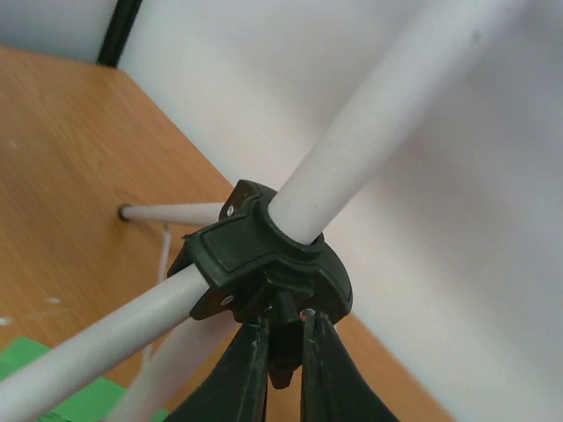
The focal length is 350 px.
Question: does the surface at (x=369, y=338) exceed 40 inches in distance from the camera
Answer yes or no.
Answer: No.

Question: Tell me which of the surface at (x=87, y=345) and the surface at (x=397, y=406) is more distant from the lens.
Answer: The surface at (x=397, y=406) sits farther back.

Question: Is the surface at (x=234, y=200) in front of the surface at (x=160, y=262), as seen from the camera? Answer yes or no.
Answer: Yes.

